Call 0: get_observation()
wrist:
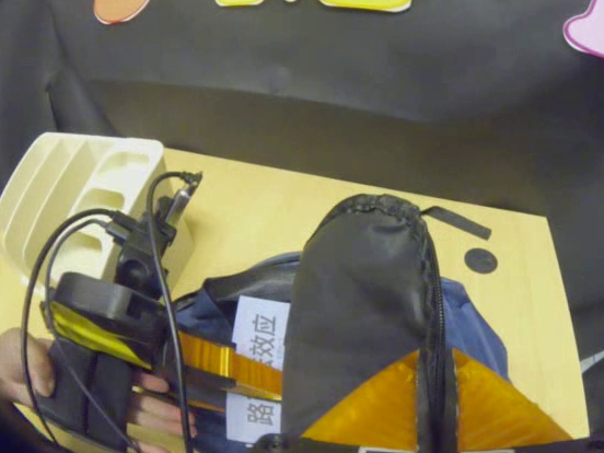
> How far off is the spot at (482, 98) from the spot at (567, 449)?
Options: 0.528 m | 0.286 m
0.528 m
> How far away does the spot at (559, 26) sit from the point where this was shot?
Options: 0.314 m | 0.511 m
0.314 m
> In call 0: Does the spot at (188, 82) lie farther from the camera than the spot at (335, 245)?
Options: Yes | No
Yes
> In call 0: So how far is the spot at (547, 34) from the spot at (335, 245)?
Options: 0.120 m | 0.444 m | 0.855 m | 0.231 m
0.444 m
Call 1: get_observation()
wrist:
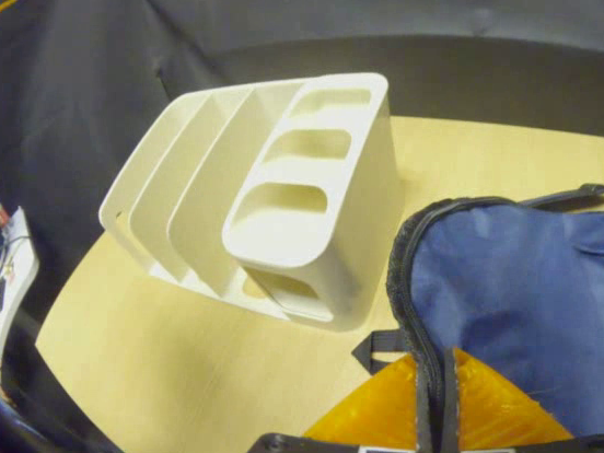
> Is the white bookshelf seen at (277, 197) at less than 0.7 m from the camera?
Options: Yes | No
Yes
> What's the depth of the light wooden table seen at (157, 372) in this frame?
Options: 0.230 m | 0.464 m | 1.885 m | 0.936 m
0.464 m
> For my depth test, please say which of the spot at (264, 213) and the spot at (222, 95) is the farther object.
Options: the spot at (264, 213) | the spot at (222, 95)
the spot at (222, 95)
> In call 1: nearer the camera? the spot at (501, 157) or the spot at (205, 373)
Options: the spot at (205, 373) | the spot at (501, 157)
the spot at (205, 373)
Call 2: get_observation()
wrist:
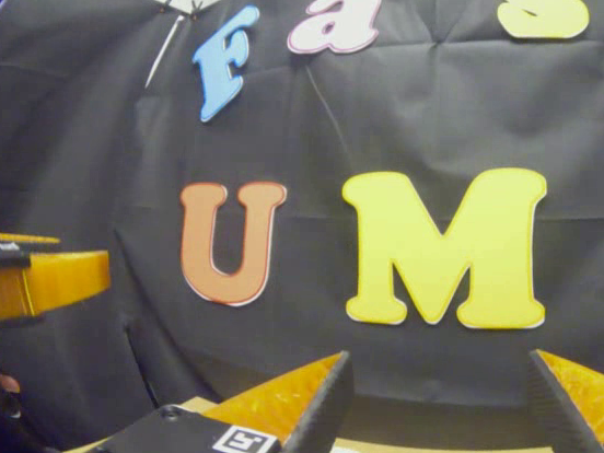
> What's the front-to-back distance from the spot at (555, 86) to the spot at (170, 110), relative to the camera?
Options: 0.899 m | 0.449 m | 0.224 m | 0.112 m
0.449 m
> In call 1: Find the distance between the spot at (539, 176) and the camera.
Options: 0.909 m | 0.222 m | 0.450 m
0.450 m
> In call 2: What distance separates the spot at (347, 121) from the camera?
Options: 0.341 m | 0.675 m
0.675 m
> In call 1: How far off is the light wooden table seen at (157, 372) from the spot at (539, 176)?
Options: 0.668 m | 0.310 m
0.668 m
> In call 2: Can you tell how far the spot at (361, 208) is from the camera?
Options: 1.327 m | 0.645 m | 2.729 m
0.645 m
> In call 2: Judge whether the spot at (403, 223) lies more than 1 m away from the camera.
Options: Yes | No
No
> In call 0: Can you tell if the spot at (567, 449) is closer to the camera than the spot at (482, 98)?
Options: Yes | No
Yes
